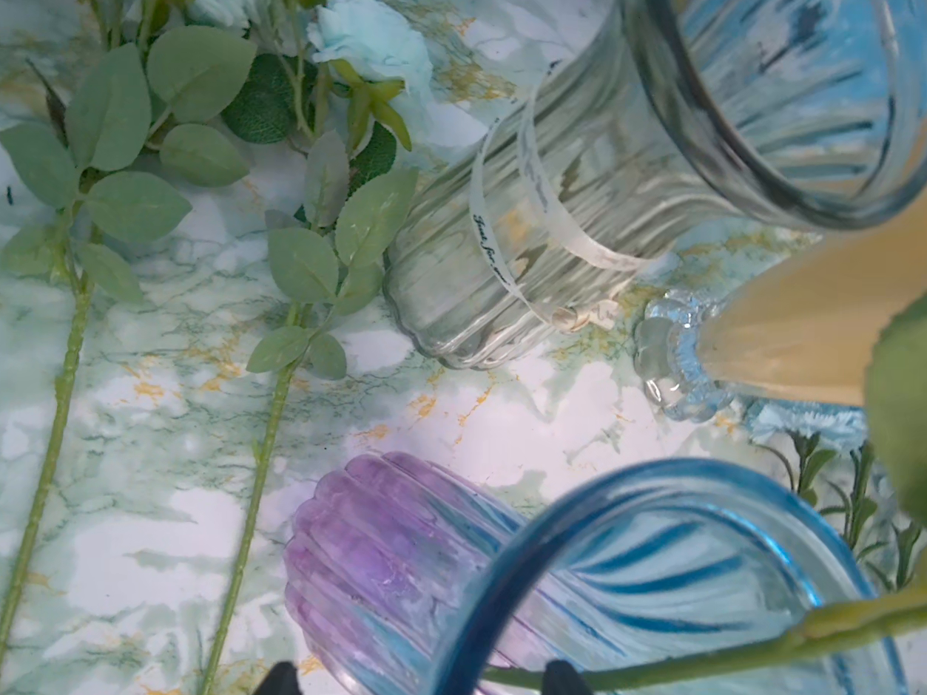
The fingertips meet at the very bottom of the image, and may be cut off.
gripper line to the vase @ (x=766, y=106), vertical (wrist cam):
9.6 cm up
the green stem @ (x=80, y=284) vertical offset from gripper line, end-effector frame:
3.1 cm up
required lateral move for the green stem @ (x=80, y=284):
Left
